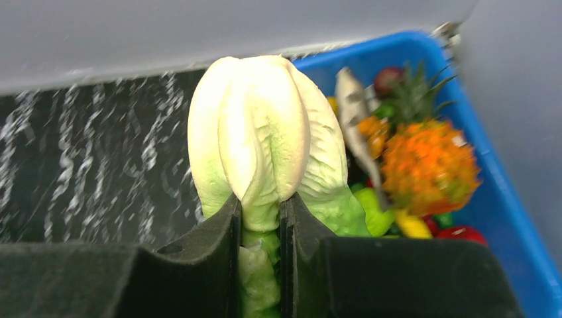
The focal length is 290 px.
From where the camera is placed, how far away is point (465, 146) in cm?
31.1

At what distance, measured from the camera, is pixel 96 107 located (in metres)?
0.58

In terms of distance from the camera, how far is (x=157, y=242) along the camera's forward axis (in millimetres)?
481

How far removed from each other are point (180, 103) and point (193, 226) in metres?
0.24

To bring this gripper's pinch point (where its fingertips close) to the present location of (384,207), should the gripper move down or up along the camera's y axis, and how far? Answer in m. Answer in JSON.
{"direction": "down", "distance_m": 0.038}

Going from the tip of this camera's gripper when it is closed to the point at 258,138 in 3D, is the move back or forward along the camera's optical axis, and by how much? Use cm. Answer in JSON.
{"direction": "back", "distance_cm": 3.4}

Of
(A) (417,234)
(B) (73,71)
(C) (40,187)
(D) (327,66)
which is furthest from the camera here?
(B) (73,71)

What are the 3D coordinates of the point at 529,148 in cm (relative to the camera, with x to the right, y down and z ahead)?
(31.8, -1.7, 36.4)

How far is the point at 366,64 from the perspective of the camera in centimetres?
41.9

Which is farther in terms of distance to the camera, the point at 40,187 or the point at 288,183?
the point at 40,187

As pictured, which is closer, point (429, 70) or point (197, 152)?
point (197, 152)

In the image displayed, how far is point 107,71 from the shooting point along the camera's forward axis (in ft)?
1.96

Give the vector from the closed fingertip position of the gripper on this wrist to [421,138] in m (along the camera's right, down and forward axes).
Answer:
(0.160, -0.043, 0.159)

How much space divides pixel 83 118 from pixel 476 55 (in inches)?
28.55

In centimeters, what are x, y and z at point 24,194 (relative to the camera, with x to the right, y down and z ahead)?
(-48.6, 6.2, 53.8)

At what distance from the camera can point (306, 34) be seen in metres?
0.53

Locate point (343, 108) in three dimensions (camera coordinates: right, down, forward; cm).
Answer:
(8.5, -7.2, 39.3)

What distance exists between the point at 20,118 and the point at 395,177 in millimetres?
734

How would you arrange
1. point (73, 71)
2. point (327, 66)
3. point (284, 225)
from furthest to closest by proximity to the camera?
point (73, 71) > point (327, 66) > point (284, 225)

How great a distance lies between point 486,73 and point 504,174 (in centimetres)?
19.1

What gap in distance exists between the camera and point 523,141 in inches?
14.67

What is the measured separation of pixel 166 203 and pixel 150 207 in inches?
1.16

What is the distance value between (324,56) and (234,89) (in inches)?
12.25

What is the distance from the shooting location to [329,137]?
13.7 centimetres

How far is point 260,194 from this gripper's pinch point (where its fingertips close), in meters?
0.04

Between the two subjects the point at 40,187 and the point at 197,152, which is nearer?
the point at 197,152

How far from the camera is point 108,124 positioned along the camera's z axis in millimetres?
562
